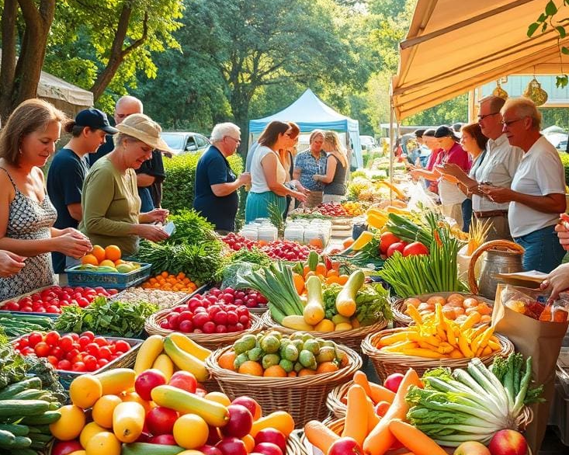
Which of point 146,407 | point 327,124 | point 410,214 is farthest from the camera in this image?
point 327,124

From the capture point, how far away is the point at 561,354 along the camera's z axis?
406 cm

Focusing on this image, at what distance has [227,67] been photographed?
35.0 m

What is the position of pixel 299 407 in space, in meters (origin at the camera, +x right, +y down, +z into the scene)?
(0.06, 0.67, 2.56)

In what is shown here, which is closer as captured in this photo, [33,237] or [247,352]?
[247,352]

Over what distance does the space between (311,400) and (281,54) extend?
113ft

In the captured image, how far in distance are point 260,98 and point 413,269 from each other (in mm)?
37235

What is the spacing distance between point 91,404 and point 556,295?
171cm

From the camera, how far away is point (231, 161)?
58.3ft

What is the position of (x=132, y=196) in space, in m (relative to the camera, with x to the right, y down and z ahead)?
(-1.12, -0.23, 5.03)

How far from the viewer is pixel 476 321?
3197 mm

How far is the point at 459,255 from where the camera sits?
13.7ft

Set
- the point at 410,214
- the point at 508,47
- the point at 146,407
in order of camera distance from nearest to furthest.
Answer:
the point at 146,407 → the point at 410,214 → the point at 508,47

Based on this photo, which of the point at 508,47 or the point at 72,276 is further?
the point at 508,47

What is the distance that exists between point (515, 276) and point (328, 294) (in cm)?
88

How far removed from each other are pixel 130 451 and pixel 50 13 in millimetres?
8692

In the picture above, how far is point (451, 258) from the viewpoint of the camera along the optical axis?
3893 mm

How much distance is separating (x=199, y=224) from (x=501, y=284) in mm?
2821

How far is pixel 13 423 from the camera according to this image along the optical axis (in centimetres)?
178

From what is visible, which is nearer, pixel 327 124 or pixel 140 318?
pixel 140 318

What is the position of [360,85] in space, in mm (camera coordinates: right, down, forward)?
(4206, -7833, 37621)

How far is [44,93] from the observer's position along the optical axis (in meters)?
11.7

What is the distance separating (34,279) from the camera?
4.02 m
